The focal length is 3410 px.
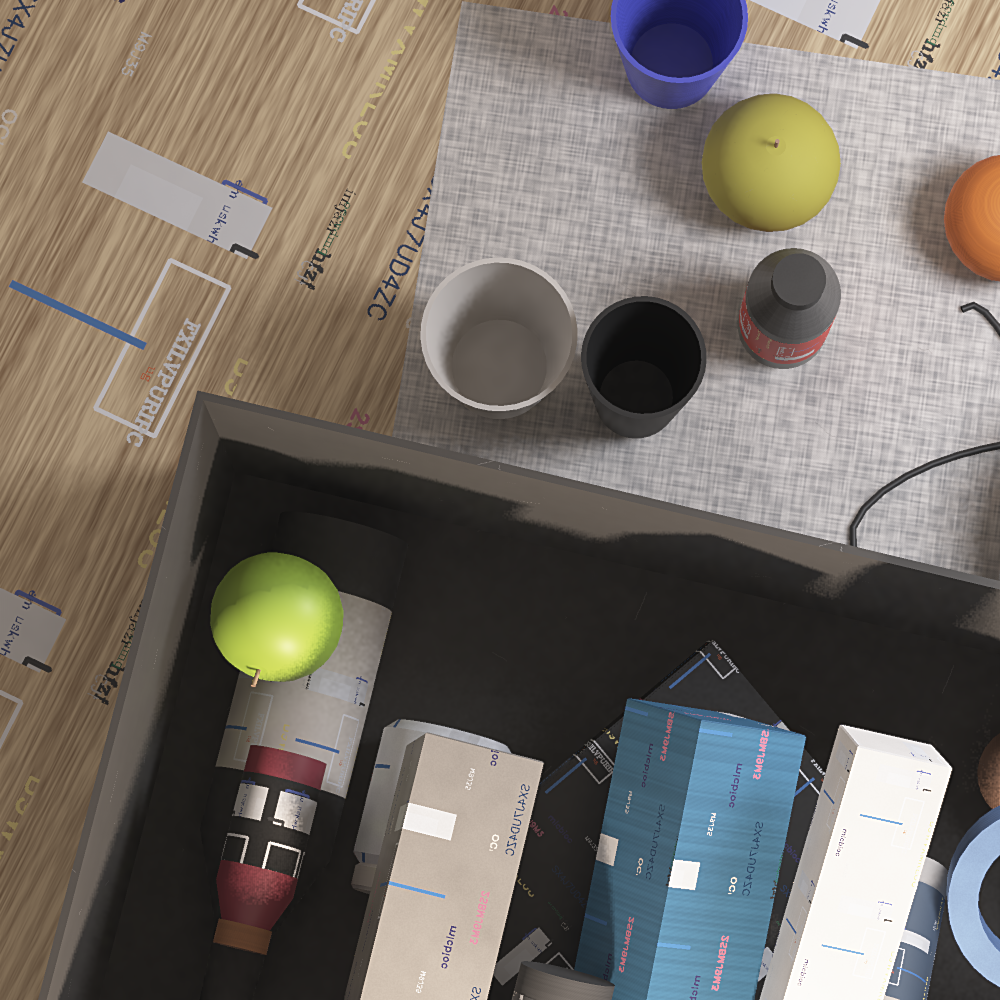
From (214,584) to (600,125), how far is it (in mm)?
359

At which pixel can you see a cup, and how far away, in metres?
(677, 45), 2.052 metres

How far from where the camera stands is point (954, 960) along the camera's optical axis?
1.962 metres

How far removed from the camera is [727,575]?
1948 millimetres

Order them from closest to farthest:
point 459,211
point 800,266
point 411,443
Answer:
point 411,443, point 800,266, point 459,211

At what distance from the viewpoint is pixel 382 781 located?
1918 millimetres

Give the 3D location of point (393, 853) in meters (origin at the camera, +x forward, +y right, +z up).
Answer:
(1.796, -0.056, -0.186)

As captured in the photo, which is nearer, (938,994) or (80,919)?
(80,919)

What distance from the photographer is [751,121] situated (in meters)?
1.975

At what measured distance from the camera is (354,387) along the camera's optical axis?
2.022 m

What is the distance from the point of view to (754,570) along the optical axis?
1908 mm

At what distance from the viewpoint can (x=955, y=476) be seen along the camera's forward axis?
201.2 centimetres

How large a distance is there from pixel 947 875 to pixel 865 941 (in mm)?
117

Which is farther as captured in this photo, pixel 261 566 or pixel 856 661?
pixel 856 661

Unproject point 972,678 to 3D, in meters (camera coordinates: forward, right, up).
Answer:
(1.989, 0.275, -0.104)

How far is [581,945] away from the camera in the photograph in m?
1.833

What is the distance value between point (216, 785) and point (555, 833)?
197 mm

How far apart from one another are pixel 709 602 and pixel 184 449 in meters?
0.364
